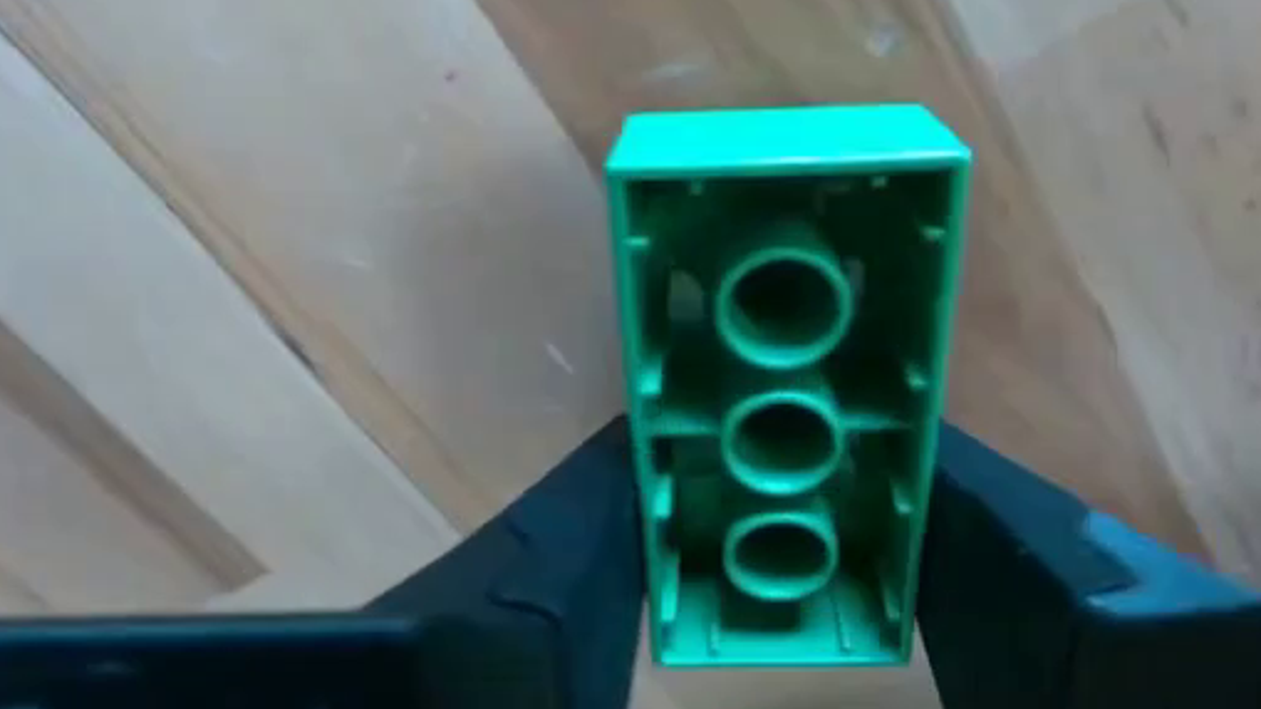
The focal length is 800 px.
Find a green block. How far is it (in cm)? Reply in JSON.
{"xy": [786, 378], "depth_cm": 8.2}
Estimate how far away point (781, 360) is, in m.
0.077
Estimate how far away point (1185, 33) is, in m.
0.079
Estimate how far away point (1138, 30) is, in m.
0.079
